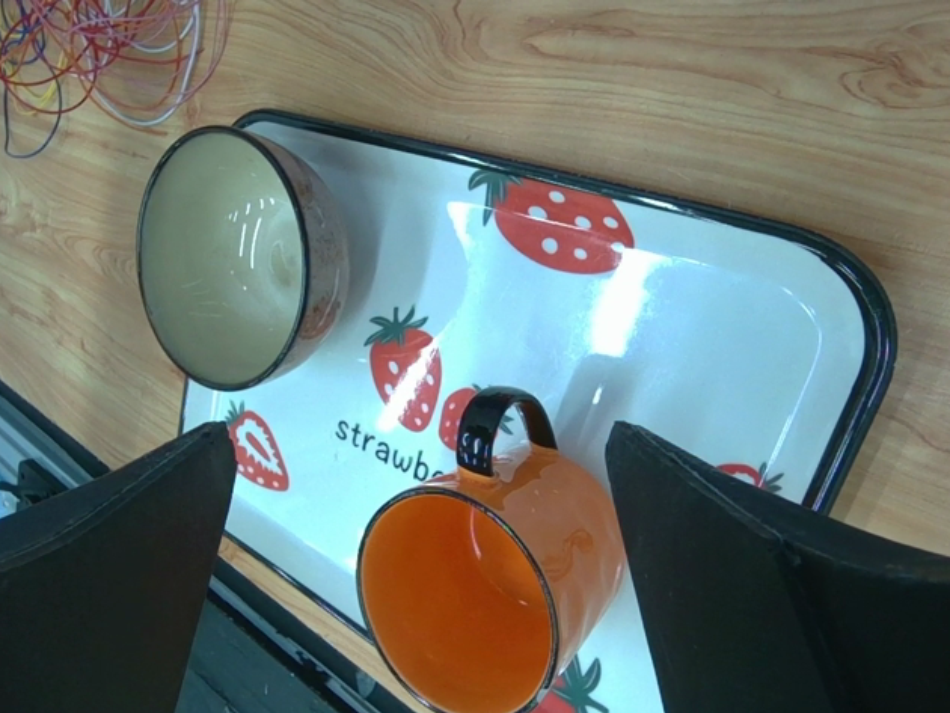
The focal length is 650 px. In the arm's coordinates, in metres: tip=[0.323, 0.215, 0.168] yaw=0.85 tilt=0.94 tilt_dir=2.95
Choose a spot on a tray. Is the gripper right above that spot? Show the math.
Tray: pixel (677, 315)
Going straight down, the gripper lands at: (626, 365)
Gap right in the picture ≈ 0.021 m
Gap up in the picture ≈ 0.022 m
Picture right, in the arm's axes = (cos(yaw), sin(yaw)) = (cos(0.85), sin(0.85)) = (0.660, 0.751)
Picture up, in the arm's axes = (-sin(yaw), cos(yaw)) = (-0.751, 0.660)
Move = gap right · picture right + gap up · picture up = 0.021 · (0.660, 0.751) + 0.022 · (-0.751, 0.660) = (-0.003, 0.030) m
New position = tip + move = (0.323, 0.215) + (-0.003, 0.030) = (0.320, 0.245) m
Distance to move = √((-0.003)² + 0.030²) = 0.030 m
Lined up (within 0.02 m)? 0.030 ≥ 0.02, so no
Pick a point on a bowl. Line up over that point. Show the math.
Bowl: pixel (240, 232)
Going straight down, the gripper lands at: (626, 365)
Gap right in the picture ≈ -0.213 m
Gap up in the picture ≈ 0.064 m
Picture right, in the arm's axes = (cos(yaw), sin(yaw)) = (cos(0.85), sin(0.85)) = (0.660, 0.751)
Picture up, in the arm's axes = (-sin(yaw), cos(yaw)) = (-0.751, 0.660)
Move = gap right · picture right + gap up · picture up = -0.213 · (0.660, 0.751) + 0.064 · (-0.751, 0.660) = (-0.189, -0.118) m
New position = tip + move = (0.323, 0.215) + (-0.189, -0.118) = (0.134, 0.097) m
Distance to move = √((-0.189)² + (-0.118)²) = 0.223 m
Already lined up (within 0.02 m)? 0.223 ≥ 0.02, so no
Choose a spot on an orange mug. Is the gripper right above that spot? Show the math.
Orange mug: pixel (489, 550)
Going straight down, the gripper lands at: (626, 365)
Gap right in the picture ≈ -0.061 m
Gap up in the picture ≈ -0.094 m
Picture right, in the arm's axes = (cos(yaw), sin(yaw)) = (cos(0.85), sin(0.85)) = (0.660, 0.751)
Picture up, in the arm's axes = (-sin(yaw), cos(yaw)) = (-0.751, 0.660)
Move = gap right · picture right + gap up · picture up = -0.061 · (0.660, 0.751) + (-0.094) · (-0.751, 0.660) = (0.030, -0.108) m
New position = tip + move = (0.323, 0.215) + (0.030, -0.108) = (0.353, 0.107) m
Distance to move = √(0.030² + (-0.108)²) = 0.112 m
Lined up (within 0.02 m)? 0.112 ≥ 0.02, so no
